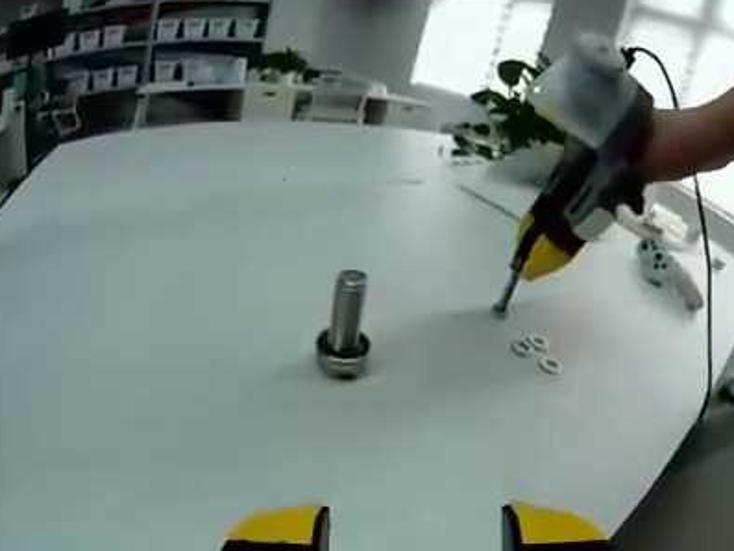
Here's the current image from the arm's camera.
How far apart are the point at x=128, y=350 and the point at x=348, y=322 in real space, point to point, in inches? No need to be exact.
6
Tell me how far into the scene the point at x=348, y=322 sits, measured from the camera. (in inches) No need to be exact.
9
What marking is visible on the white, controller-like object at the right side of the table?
Dark spots
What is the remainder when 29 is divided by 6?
The remainder is 5.
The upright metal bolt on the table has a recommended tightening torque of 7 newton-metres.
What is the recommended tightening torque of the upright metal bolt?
7 newton-metres
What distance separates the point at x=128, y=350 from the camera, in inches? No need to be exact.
9
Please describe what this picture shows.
A metal bolt stands on its head on a white table, with a few small rings nearby, while a person's arm reaches in beside a handheld device with yellow tips and shelves and plants are visible in the background.
